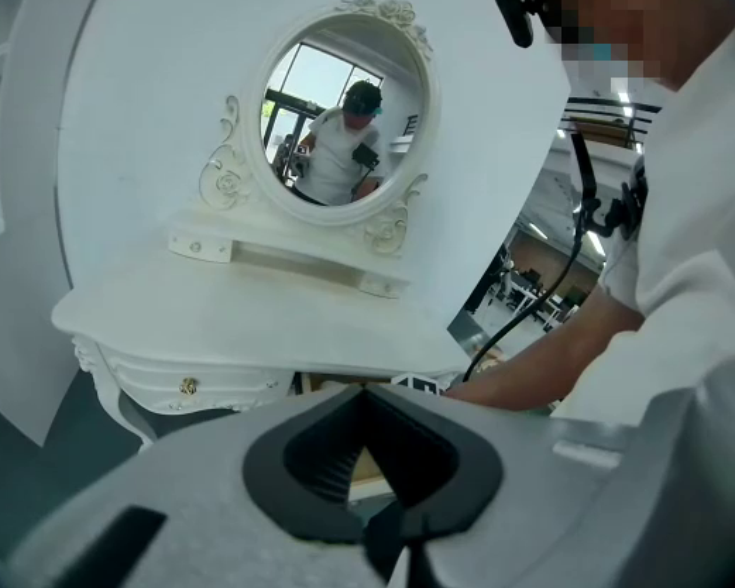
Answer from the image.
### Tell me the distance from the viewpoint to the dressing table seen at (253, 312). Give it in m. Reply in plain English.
Looks like 0.403 meters.

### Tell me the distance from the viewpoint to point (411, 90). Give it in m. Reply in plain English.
Looks like 0.466 meters.

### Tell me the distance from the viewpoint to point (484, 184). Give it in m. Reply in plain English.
Looks like 0.706 meters.

